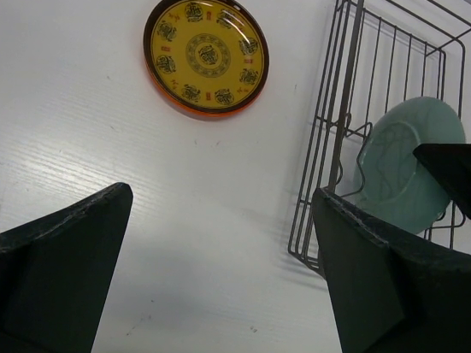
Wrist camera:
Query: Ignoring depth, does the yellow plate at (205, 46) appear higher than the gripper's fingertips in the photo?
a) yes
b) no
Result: a)
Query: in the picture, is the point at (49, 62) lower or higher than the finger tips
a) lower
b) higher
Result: b)
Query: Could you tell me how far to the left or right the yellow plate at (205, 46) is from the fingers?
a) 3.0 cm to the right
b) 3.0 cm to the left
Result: b)
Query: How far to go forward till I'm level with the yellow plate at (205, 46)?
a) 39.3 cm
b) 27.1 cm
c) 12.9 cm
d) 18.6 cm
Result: b)
